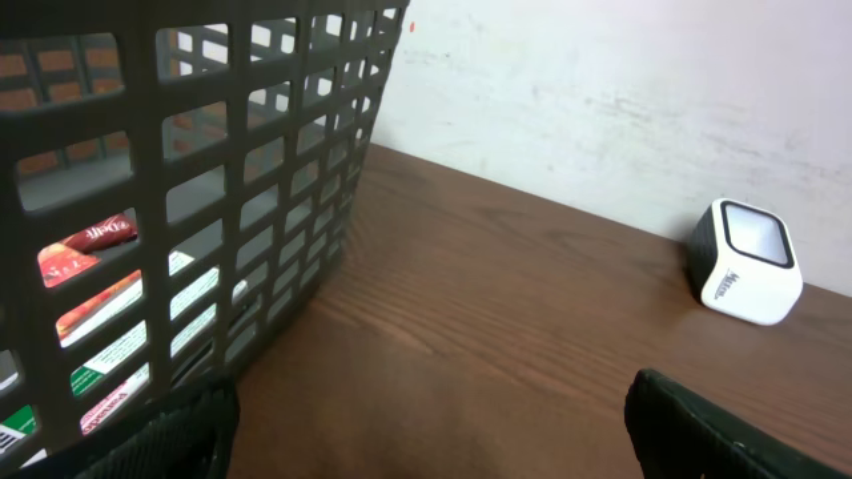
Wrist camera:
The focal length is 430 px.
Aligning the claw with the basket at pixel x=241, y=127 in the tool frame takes 0.067 m left and 0.040 m up.
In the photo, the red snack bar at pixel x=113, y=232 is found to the left of the gripper.
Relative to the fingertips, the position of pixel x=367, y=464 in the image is lower.
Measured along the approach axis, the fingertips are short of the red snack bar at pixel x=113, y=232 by 0.205 m.
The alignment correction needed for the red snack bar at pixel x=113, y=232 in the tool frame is 0.224 m left and 0.057 m down.
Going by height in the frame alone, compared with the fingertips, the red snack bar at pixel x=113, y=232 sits higher.
